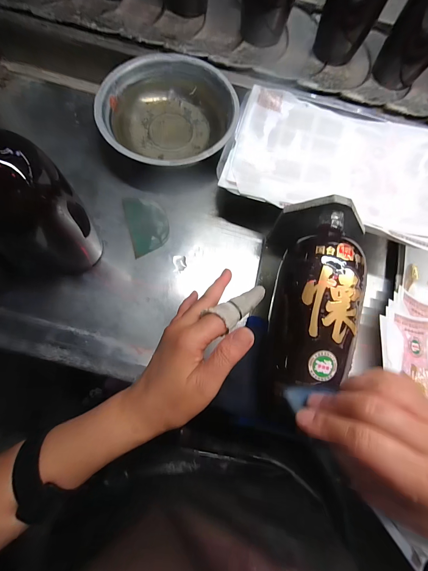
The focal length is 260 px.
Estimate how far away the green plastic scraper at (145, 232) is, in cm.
38.8
